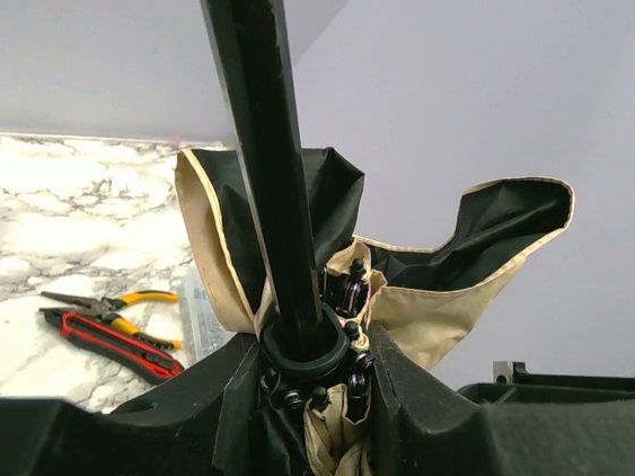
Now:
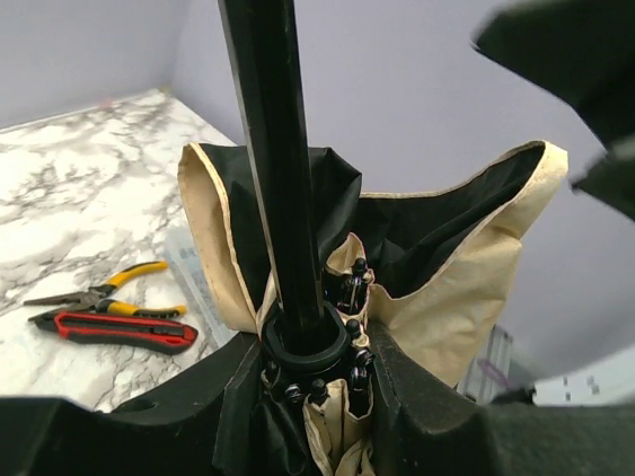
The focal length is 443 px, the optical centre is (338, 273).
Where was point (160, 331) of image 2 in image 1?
[152, 358]
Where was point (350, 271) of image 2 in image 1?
moved
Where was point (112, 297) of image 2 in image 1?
[119, 312]
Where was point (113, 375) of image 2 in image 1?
[93, 386]
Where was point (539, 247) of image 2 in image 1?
hidden
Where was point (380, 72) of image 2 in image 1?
[420, 192]
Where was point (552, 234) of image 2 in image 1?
hidden
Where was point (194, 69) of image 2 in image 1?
hidden
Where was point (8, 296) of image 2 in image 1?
[30, 281]
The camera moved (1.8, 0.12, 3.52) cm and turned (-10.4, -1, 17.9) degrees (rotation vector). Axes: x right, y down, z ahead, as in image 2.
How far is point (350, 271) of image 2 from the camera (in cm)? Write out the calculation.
Same point in image 1: it moved, so can't triangulate
Estimated depth ≈ 13.0 cm
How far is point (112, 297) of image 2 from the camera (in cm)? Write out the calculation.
Same point in image 1: (119, 312)
Lens distortion: small
Without the rotation = (119, 312) rotated by (10.4, 1, -17.9) degrees = (141, 296)
Shift in x = 141 - 112 = 29 px
Pixels from centre = 141 - 338 = -197 px
Depth = (focal length · move right - pixels from centre · move ahead) / shift = (443 · 1.8 - (-197) · 3.52) / 29 = (797.4 - (-693.44)) / 29 = 1490.84 / 29 = 51.4 cm
